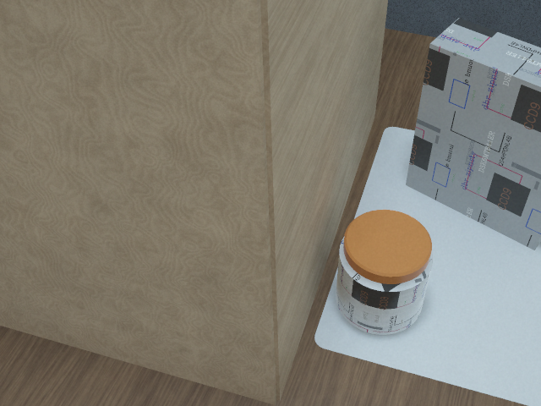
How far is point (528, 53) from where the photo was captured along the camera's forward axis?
649 mm

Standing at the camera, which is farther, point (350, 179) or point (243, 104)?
point (350, 179)

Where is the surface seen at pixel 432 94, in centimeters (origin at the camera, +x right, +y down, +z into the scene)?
(16.8, -11.3, 70.2)

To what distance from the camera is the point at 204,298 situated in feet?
1.735

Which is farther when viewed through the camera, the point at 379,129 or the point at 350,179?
the point at 379,129

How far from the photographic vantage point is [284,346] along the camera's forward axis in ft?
1.924

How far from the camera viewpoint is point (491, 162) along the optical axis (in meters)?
0.705

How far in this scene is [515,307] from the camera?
27.18 inches

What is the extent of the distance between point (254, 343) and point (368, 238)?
0.500 ft

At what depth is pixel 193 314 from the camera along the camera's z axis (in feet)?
1.812

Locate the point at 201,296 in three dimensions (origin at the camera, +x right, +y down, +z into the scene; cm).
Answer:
(-5.4, 7.3, 52.9)

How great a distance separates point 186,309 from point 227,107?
22.7 centimetres

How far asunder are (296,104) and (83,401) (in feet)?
1.219

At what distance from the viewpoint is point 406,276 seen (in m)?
0.604

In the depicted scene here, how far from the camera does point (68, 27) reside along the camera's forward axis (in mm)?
371

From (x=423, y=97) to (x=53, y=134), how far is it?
0.411 m

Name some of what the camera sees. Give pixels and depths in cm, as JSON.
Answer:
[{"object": "jar", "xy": [383, 271], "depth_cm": 60.3}]

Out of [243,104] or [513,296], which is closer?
[243,104]
